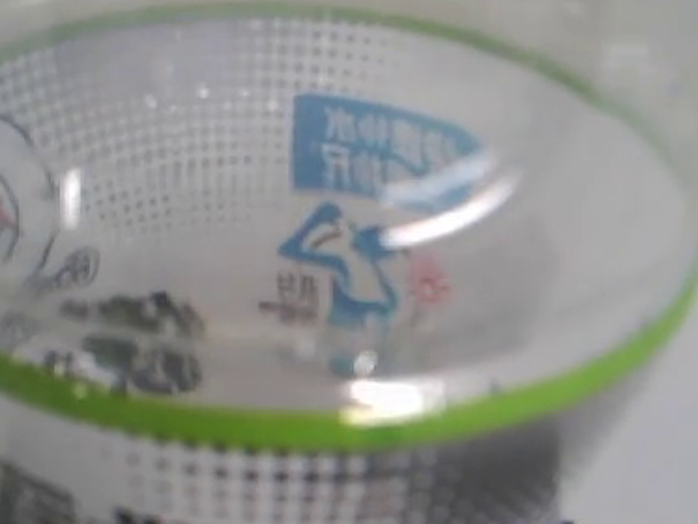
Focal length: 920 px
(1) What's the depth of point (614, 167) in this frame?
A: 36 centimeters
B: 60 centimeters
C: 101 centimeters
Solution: A: 36 centimeters
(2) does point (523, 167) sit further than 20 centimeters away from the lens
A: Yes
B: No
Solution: A: Yes
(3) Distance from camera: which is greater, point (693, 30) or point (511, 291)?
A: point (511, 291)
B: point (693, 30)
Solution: B: point (693, 30)
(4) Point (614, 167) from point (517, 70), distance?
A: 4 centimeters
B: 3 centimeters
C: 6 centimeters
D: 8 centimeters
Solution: C: 6 centimeters
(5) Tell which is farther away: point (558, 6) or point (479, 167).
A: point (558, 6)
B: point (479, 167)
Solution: A: point (558, 6)
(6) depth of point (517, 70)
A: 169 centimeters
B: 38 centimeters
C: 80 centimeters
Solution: B: 38 centimeters
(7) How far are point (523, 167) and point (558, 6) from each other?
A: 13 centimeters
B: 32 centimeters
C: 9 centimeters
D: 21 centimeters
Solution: A: 13 centimeters
